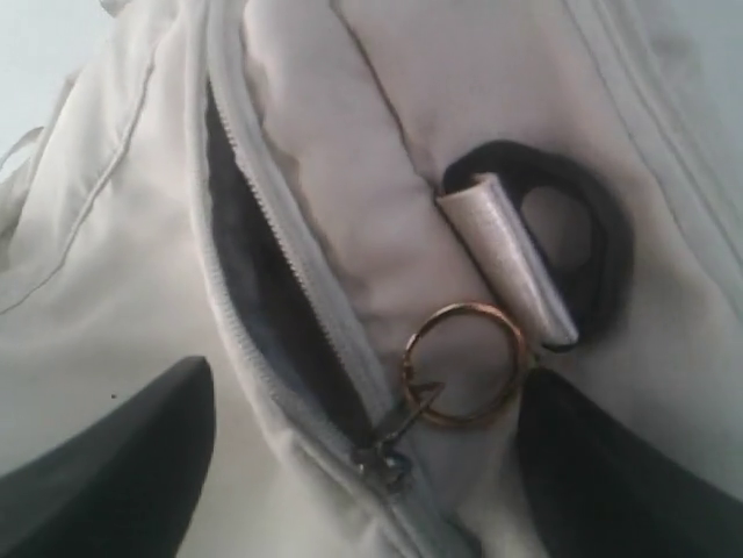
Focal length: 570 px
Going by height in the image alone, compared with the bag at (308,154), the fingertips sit lower.
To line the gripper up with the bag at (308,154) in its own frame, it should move 1.2 cm left and 4.9 cm up.
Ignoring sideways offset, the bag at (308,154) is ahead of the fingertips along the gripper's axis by 2.1 cm.
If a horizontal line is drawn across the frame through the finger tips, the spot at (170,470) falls below it.
